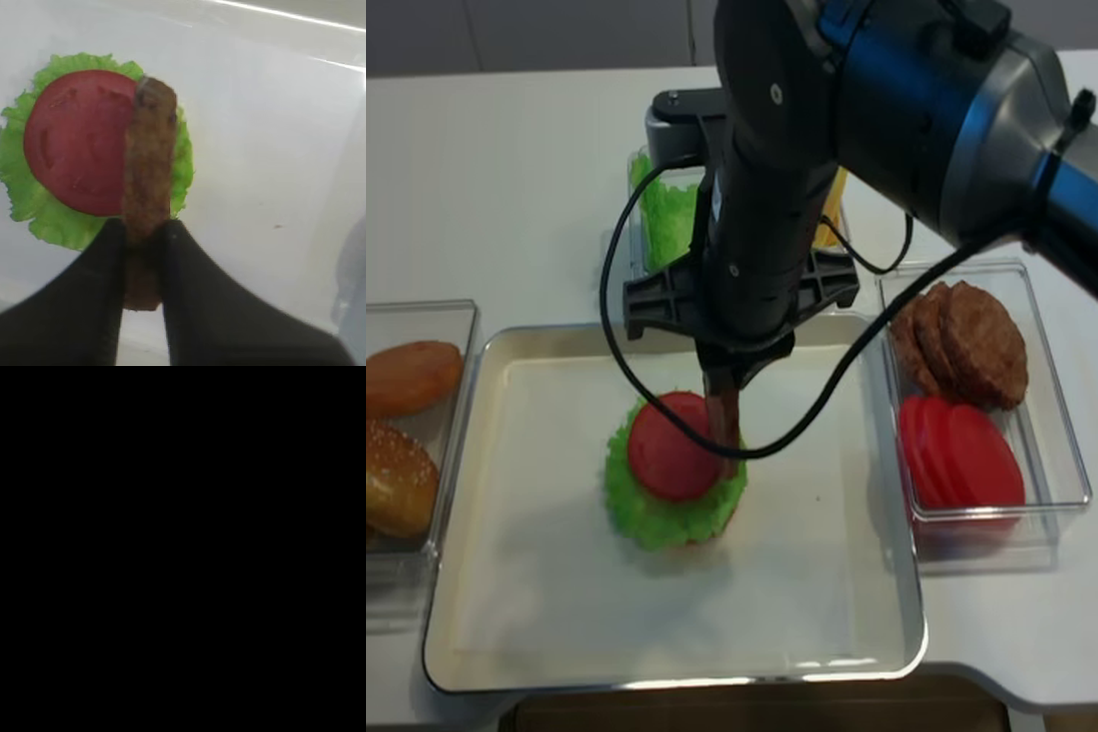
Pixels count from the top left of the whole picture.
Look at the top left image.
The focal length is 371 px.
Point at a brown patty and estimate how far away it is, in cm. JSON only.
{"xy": [149, 163], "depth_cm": 11.2}
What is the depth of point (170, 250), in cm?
9.7
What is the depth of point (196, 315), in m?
0.065
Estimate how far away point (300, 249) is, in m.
0.235
